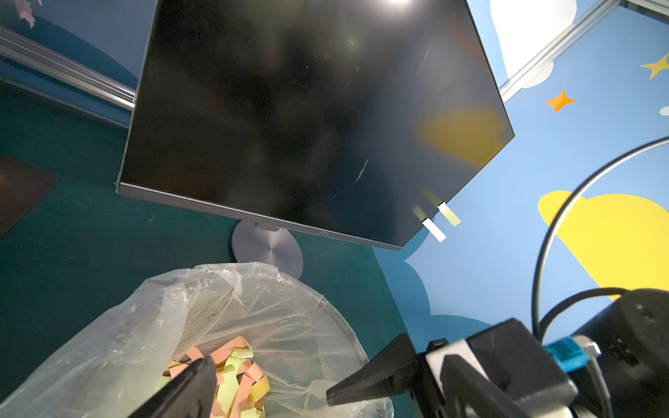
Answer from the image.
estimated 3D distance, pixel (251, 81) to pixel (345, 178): 19.2 centimetres.
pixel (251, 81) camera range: 23.0 centimetres.
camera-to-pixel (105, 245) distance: 37.0 centimetres.
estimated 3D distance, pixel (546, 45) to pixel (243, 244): 98.2 centimetres.
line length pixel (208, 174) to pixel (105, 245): 24.5 centimetres.
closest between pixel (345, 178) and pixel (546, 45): Pixel (345, 178).
